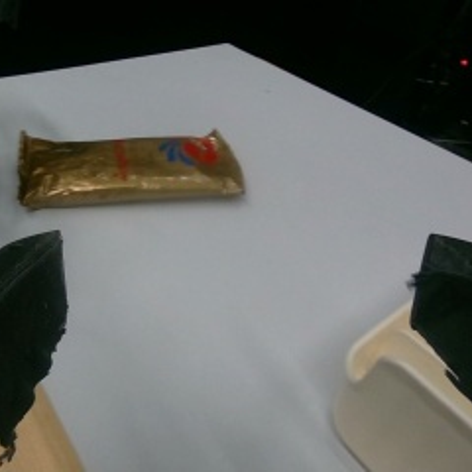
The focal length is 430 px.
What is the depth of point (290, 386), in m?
0.251
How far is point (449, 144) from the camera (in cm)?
185.2
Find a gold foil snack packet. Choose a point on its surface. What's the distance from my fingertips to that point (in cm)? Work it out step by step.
Where the fingertips would meet: pixel (229, 260), depth: about 11.2 cm
Gold foil snack packet: pixel (130, 170), depth: about 36.7 cm
Ahead = object depth - fingertip depth = 36.7 - 11.2 = 25.5 cm
Right of the fingertips: about -6.5 cm
Down from the fingertips: about -6.3 cm
Distance = sqrt(ahead^2 + right^2 + down^2) = sqrt(25.5^2 + (-6.5)^2 + (-6.3)^2) = 27.1 cm
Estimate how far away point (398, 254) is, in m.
0.351
